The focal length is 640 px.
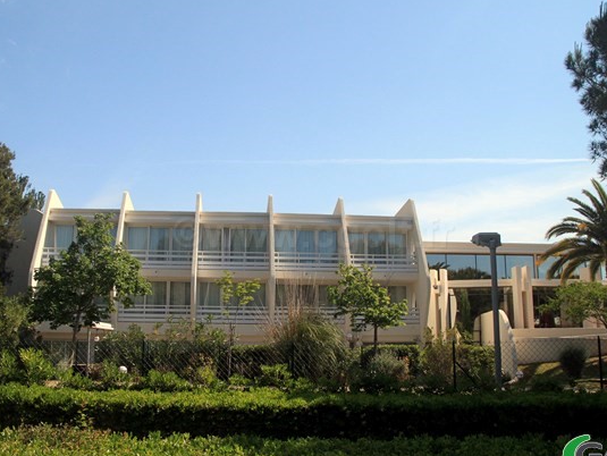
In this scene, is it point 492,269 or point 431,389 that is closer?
point 431,389

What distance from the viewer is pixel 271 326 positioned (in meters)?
15.3

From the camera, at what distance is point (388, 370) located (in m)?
17.0

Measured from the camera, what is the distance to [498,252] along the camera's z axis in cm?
4317

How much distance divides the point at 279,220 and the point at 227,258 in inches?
128

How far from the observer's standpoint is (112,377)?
10.5 m

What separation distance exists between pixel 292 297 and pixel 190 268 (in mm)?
16551

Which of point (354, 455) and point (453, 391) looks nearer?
point (354, 455)

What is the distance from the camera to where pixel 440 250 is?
44223 mm

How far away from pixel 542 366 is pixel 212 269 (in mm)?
15697

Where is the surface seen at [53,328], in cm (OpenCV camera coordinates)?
(-875, 352, 2245)

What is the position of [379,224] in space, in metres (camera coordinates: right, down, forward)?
(3.91, -0.20, 32.70)

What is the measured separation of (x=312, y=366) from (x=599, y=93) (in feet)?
25.4

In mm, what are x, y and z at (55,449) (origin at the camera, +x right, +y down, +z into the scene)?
(-2489, 2223, 6408)

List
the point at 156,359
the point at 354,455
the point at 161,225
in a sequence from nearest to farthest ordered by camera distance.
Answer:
the point at 354,455
the point at 156,359
the point at 161,225

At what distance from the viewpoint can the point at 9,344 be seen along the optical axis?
13875 millimetres

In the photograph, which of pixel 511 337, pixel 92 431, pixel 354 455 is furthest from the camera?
pixel 511 337

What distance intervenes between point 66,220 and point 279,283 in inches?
428

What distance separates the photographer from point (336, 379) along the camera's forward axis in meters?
11.0

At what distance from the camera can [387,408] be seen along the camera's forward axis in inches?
323

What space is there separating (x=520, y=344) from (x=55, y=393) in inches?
895

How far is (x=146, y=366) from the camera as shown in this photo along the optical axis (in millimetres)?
14178

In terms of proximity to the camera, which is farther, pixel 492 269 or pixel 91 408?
pixel 492 269
